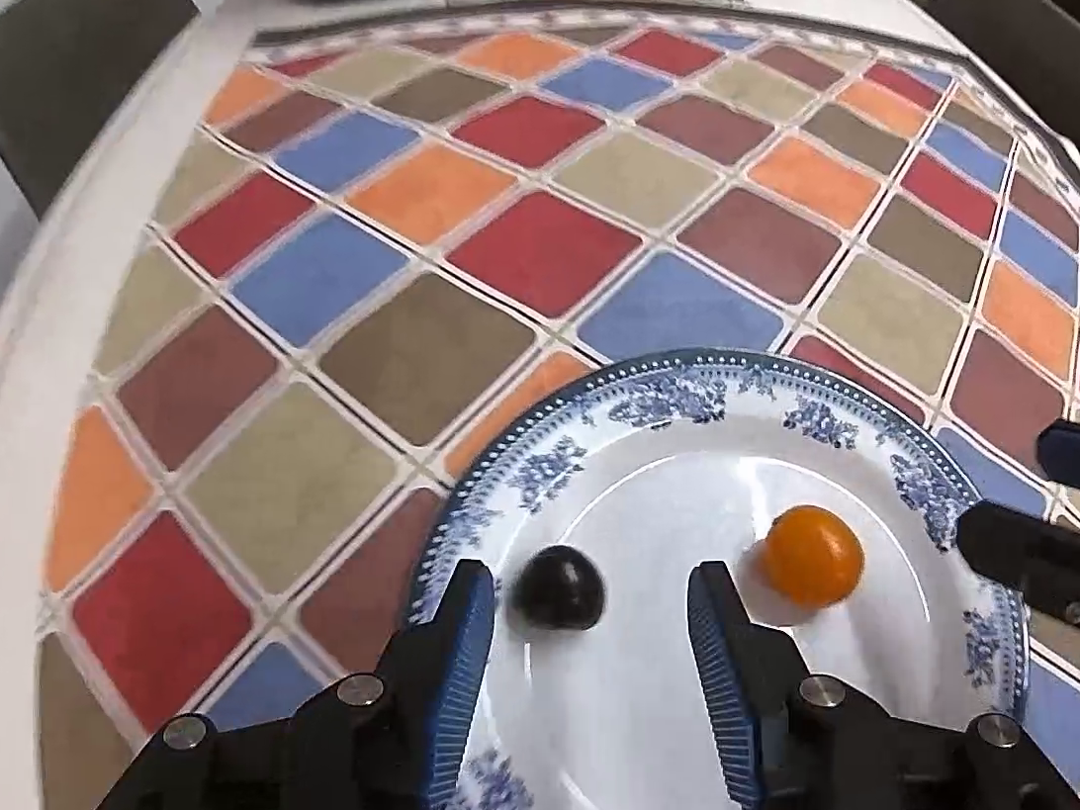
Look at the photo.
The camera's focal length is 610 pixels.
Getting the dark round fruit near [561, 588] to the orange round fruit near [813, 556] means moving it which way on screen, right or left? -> right
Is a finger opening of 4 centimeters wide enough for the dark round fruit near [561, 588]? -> yes
